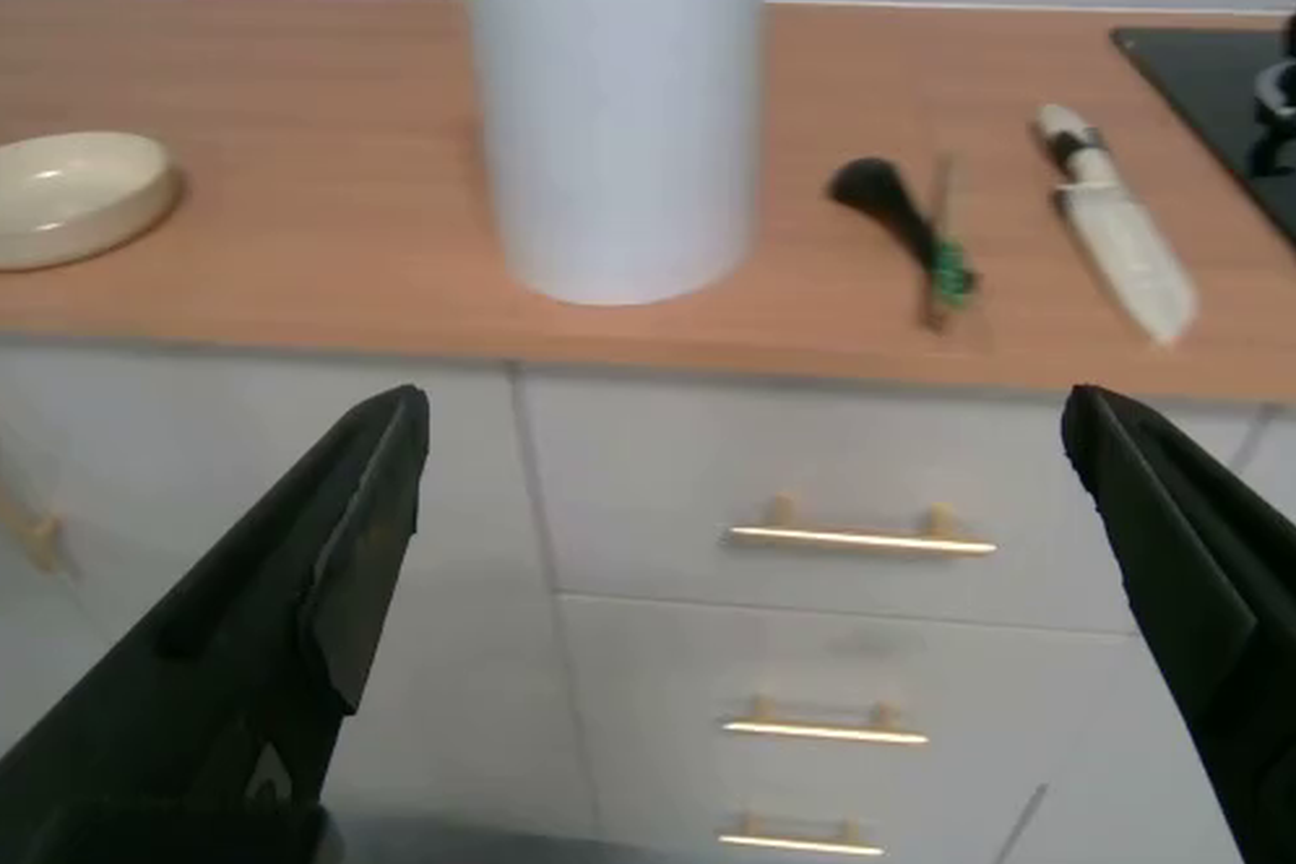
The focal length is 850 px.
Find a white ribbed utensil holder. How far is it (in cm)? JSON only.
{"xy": [615, 118], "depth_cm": 34.9}
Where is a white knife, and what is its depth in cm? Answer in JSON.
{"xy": [1117, 222], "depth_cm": 45.6}
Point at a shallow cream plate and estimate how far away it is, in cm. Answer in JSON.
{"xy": [32, 196], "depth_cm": 49.3}
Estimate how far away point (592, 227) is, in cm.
37.8
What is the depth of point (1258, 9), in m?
0.756
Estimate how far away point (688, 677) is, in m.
0.616
